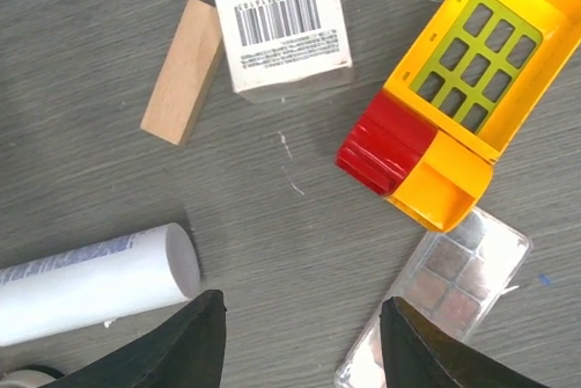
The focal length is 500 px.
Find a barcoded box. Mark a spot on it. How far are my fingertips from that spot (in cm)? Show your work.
Where the fingertips would meet: pixel (300, 307), depth ≈ 14.9 cm
Barcoded box: pixel (280, 27), depth ≈ 22.8 cm
Ahead = object depth - fingertip depth = 22.8 - 14.9 = 7.9 cm
Right of the fingertips ≈ -1.1 cm
Down from the fingertips ≈ -11.8 cm
Total distance = sqrt(ahead^2 + right^2 + down^2) = sqrt(7.9^2 + (-1.1)^2 + (-11.8)^2) = 14.2 cm
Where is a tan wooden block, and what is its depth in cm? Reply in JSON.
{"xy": [184, 72], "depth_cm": 26.6}
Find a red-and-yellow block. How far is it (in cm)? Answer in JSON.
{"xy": [469, 90], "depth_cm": 26.4}
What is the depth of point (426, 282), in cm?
28.5
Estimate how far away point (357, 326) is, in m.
0.30
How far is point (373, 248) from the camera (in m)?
0.29
